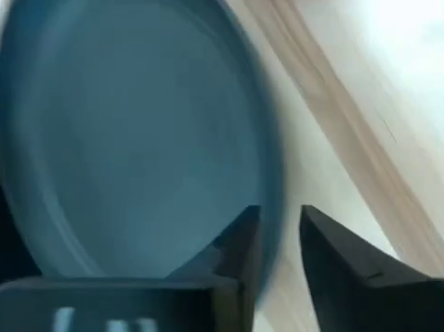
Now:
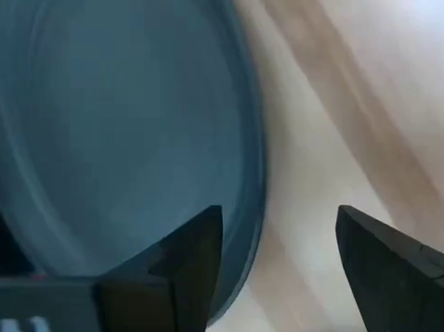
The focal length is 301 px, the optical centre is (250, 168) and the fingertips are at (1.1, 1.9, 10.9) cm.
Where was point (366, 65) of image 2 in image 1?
[366, 111]
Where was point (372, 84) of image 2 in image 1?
[372, 127]
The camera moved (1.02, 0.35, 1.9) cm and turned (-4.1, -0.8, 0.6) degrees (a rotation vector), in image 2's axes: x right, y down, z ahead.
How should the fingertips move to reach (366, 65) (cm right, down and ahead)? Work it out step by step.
Match in image 1: (366, 111)
Lens distortion: small
Corrected for the turn = (366, 111) rotated by (4.1, 0.8, -0.6) degrees = (372, 87)
Parallax in y = 87 − 65 = 22 px
Pixels from centre = 87 − 168 = -81 px
Depth = (focal length × move down − pixels from centre × move ahead) / parallax = (301 × 0.35 − (-81) × 1.9) / 22 = (105.35 − (-153.9)) / 22 = 259.25 / 22 = 11.8 cm
Right of the camera = (x − centre x) × depth / focal length = (366 − 250) × 11.8 / 301 = 4.5 cm
Down from the camera = (y − centre y) × depth / focal length = (65 − 168) × 11.8 / 301 = -4.0 cm
Offset = (right, down, depth) − fingertips = (4.5, -4.0, 11.8) − (1.1, 1.9, 10.9) = (3.4, -5.9, 0.9) cm
Would the fingertips close on that exact spot? no
